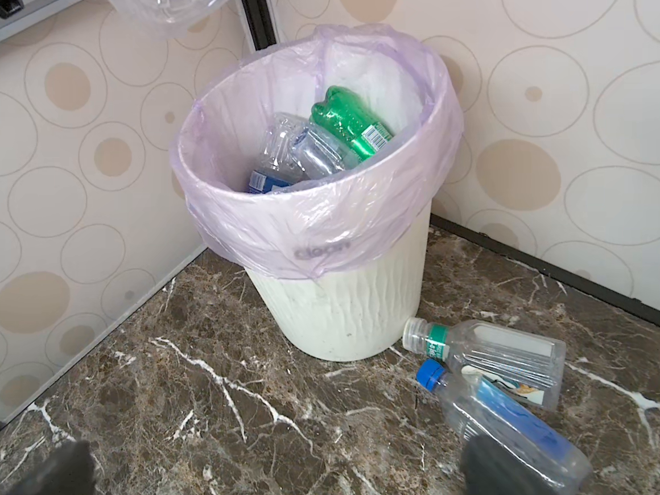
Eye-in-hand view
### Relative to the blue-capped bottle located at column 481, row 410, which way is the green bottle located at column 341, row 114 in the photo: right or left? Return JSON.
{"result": "left"}

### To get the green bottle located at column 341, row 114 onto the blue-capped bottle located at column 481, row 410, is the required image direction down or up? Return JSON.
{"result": "down"}

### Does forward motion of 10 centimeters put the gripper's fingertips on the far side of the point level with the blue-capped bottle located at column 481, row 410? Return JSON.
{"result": false}

